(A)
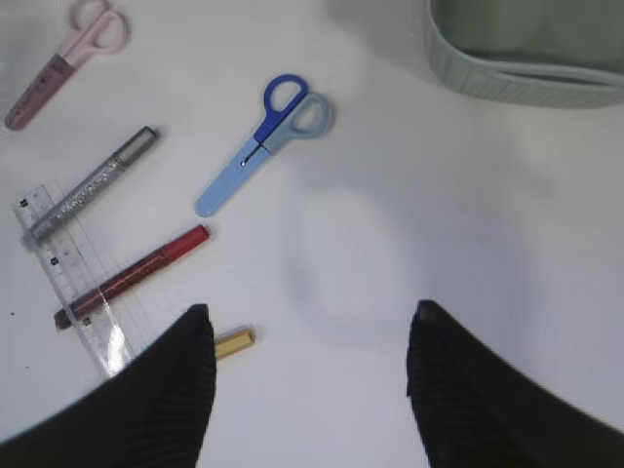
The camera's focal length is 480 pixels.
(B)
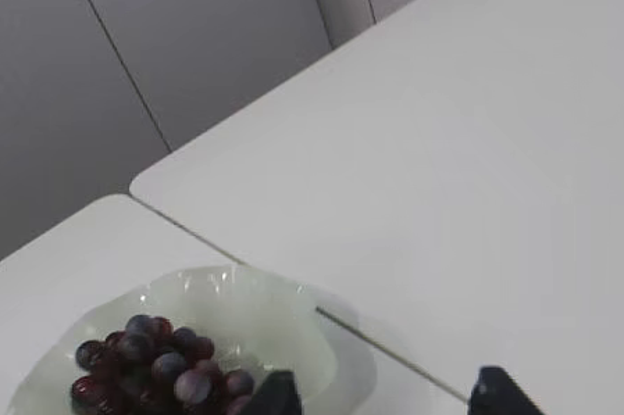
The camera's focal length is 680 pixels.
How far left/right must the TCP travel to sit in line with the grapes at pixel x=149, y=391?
left by 125 mm
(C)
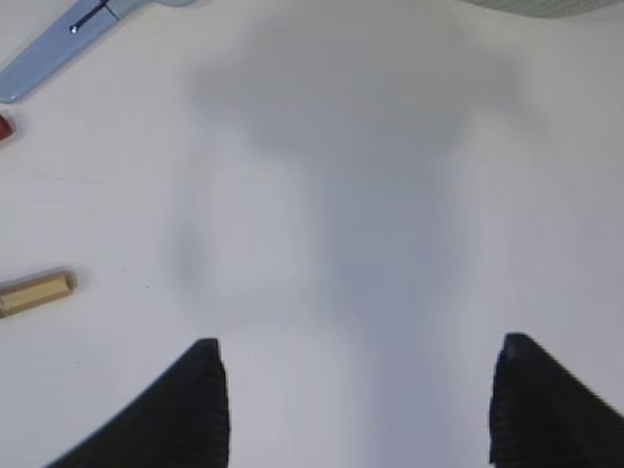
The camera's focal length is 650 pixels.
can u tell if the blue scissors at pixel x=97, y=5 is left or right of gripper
left
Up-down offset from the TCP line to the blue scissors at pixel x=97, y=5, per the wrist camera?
up by 37 mm
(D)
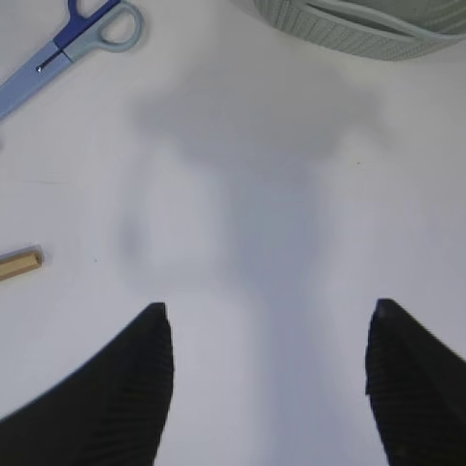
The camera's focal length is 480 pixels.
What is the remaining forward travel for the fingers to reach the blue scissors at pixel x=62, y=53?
230 mm
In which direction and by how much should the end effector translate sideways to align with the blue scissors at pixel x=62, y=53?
left by 128 mm
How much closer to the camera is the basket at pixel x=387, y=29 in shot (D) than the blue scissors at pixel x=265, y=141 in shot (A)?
82 mm
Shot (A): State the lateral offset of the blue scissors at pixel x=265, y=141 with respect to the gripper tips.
left by 27 mm
